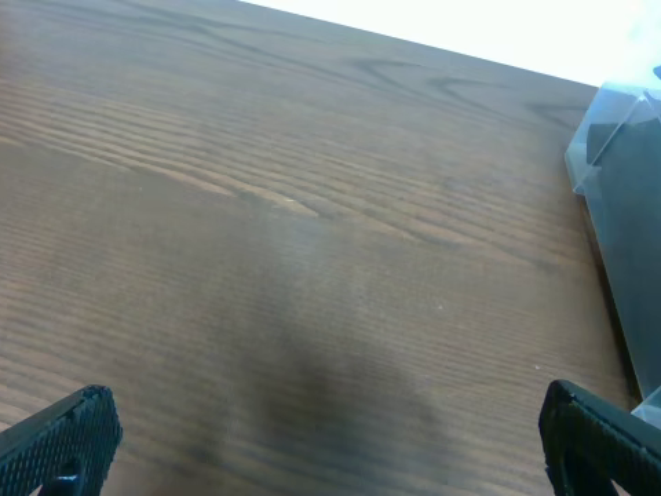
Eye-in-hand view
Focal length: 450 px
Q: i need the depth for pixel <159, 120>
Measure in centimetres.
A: 36 cm, roughly.
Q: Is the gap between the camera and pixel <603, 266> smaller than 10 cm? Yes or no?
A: No
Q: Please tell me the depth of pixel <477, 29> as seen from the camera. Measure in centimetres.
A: 55 cm, roughly.
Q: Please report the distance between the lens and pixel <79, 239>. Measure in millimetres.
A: Roughly 266 mm.
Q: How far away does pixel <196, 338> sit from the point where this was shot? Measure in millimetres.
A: It's 238 mm away.
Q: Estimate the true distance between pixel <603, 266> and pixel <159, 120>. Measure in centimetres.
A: Best guess: 37 cm.
